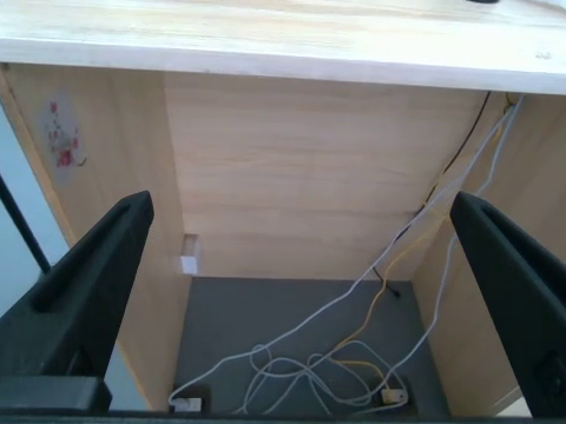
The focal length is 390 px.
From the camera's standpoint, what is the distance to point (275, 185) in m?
1.042

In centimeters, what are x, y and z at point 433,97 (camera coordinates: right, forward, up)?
(33.0, 88.0, 25.3)

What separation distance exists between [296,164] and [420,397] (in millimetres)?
751

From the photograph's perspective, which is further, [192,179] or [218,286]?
[218,286]

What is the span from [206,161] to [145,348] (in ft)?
1.489

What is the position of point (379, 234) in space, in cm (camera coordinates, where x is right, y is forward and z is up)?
(28.7, 119.3, -7.0)

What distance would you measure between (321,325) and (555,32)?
1009 millimetres

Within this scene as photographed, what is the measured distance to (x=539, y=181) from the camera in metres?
0.809

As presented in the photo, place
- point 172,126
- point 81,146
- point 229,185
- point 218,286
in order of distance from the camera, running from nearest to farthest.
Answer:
point 81,146, point 172,126, point 229,185, point 218,286

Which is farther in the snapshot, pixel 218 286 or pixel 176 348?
pixel 218 286

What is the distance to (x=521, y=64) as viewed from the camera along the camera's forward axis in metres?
0.309

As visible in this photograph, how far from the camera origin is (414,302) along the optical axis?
131.0 cm

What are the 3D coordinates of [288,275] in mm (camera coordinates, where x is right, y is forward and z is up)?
(16, 1322, -212)

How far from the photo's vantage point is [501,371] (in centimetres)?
90.3

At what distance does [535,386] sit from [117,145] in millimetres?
574

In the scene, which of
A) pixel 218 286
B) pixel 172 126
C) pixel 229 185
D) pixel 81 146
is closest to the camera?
pixel 81 146

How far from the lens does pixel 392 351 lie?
46.97 inches

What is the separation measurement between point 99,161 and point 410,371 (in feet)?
3.445

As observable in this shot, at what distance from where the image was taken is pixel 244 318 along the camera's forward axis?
1.228 meters

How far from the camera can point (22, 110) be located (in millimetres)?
321

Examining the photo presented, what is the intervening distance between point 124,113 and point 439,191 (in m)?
0.820

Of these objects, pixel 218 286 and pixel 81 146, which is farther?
pixel 218 286

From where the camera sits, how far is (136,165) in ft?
2.178
